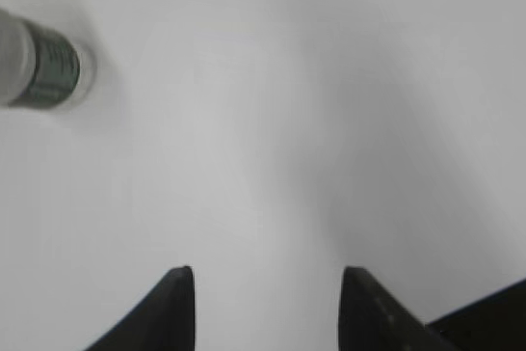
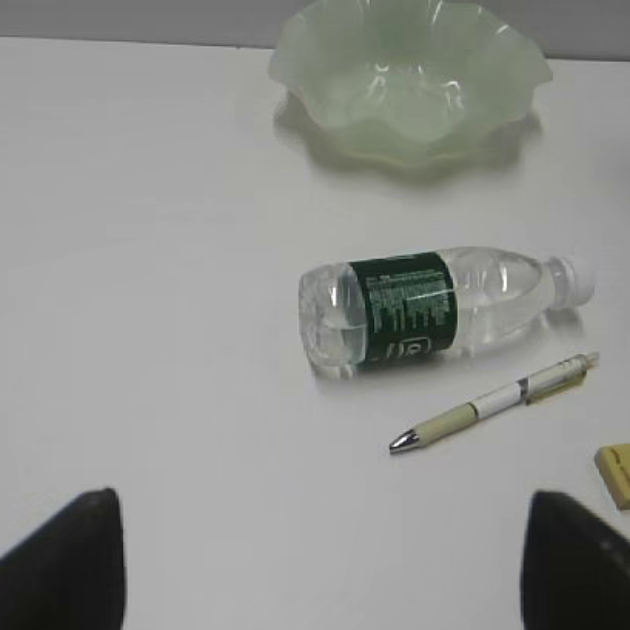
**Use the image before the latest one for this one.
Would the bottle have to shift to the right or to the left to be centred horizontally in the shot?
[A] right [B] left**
[A] right

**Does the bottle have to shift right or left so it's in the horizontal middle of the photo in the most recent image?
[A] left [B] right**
[A] left

